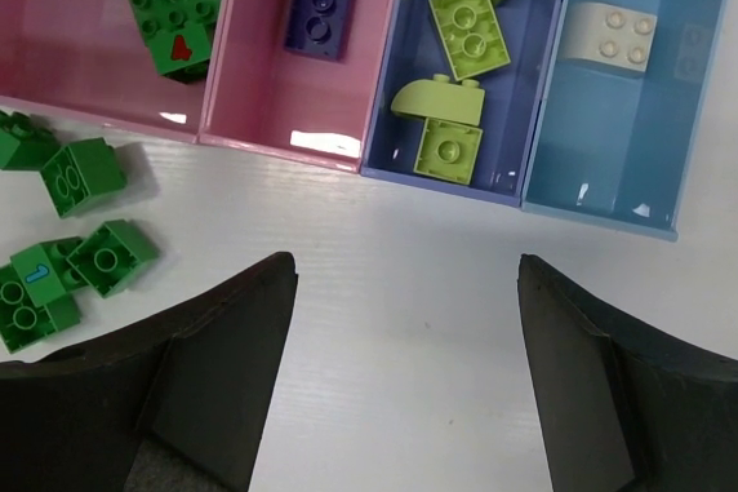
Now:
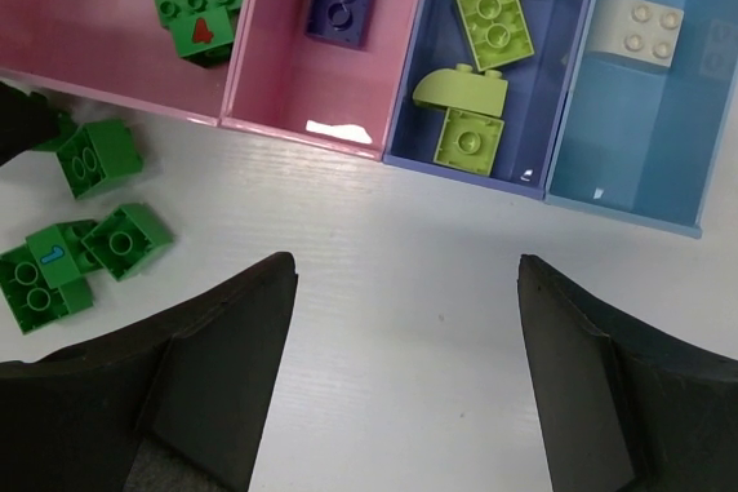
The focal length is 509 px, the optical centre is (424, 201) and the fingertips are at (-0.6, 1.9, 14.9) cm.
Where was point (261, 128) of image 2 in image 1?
[238, 144]
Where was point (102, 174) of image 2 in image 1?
[85, 192]
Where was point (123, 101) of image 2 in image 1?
[102, 120]
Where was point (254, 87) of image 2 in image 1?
[232, 101]
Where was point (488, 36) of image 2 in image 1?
[464, 46]
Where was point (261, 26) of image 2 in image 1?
[237, 40]
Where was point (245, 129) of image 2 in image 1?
[223, 145]
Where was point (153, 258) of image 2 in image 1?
[139, 274]
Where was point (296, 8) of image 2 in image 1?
[274, 22]
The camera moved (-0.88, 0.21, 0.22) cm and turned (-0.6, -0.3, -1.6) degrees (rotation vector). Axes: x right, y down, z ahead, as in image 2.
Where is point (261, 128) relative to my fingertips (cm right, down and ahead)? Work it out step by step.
Same point in image 1: (238, 144)
Lens distortion: small
Corrected for the turn = (238, 144) rotated by (0.6, 0.3, 1.6) degrees = (243, 134)
Shift in x = 243 - 261 = -18 px
Pixels from centre = 243 - 424 = -181 px
Depth = (focal length * move right - pixels from centre * move ahead) / shift = (509 * (-0.88) - (-181) * 0.22) / (-18) = (-447.92 - (-39.82)) / (-18) = -408.1 / (-18) = 22.7 cm
Right of the camera = (x - centre x) * depth / focal length = (261 - 424) * 22.7 / 509 = -7.3 cm
Down from the camera = (y - centre y) * depth / focal length = (128 - 201) * 22.7 / 509 = -3.3 cm
Offset = (right, down, depth) - fingertips = (-7.3, -3.3, 22.7) - (-0.6, 1.9, 14.9) = (-6.7, -5.2, 7.8) cm
Would closing now pinch that exact spot? no
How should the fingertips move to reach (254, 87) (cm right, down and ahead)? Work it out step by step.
Same point in image 1: (232, 101)
Lens distortion: small, but the parallax is too slight for a reliable depth
Estimated depth ≈ 24.8 cm
Right of the camera = (x - centre x) * depth / focal length = (254 - 424) * 24.8 / 509 = -8.3 cm
Down from the camera = (y - centre y) * depth / focal length = (87 - 201) * 24.8 / 509 = -5.6 cm
Offset = (right, down, depth) - fingertips = (-8.3, -5.6, 24.8) - (-0.6, 1.9, 14.9) = (-7.7, -7.5, 9.9) cm
Would closing now pinch that exact spot? no
